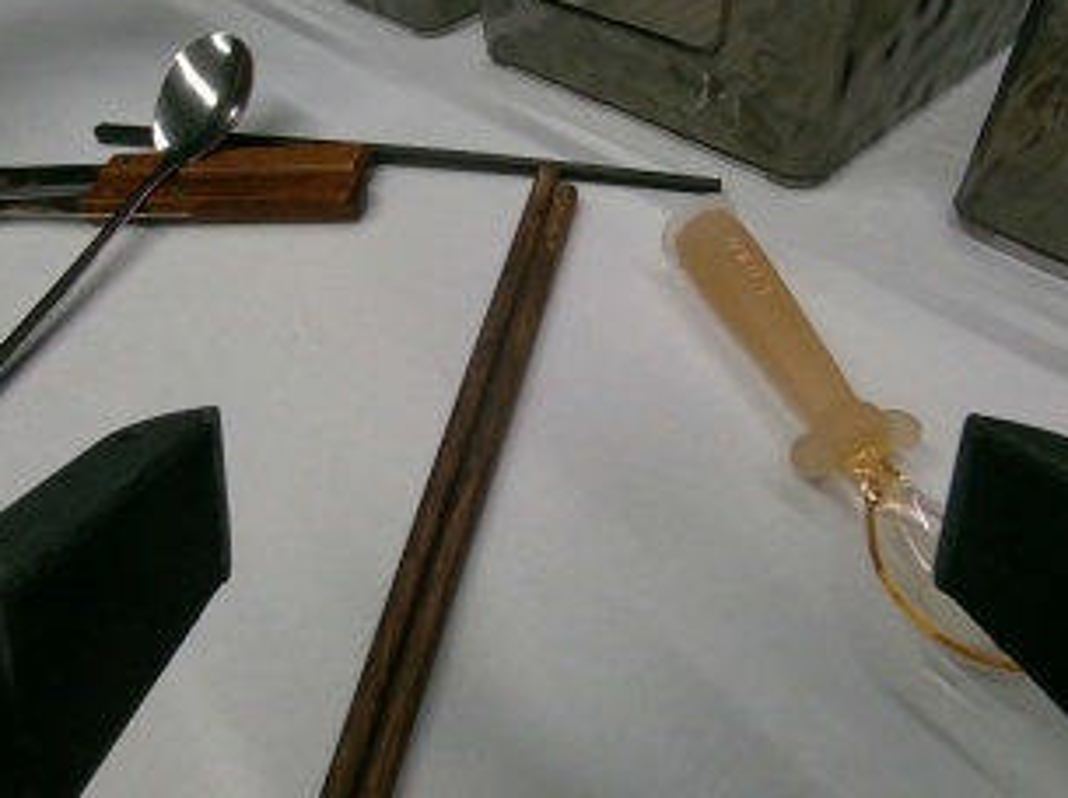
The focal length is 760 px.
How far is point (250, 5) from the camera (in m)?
0.38
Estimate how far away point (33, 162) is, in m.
0.29
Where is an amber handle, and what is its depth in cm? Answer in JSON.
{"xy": [288, 183], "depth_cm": 24.1}
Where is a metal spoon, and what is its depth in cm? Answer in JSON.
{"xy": [208, 82], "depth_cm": 26.1}
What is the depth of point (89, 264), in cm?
23.3
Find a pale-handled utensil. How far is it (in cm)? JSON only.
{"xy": [852, 442], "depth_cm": 15.1}
